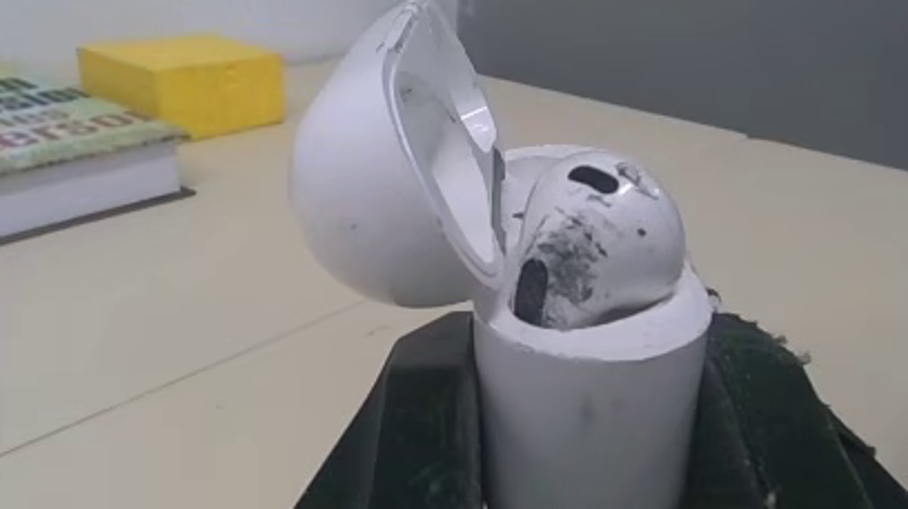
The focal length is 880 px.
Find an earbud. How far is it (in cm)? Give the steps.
Position in the image: (601, 250)
Edges: (522, 233), (683, 253)
Size in pixels = √((683 − 522)² + (253 − 233)²) = 162 px
Actual size ≈ 1.4 cm
Depth = focal length × actual size ÷ size in pixels = 880 × 1.4 ÷ 162 = 7.6 cm
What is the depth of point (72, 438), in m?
0.268
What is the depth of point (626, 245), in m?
0.071
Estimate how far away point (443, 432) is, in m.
0.068
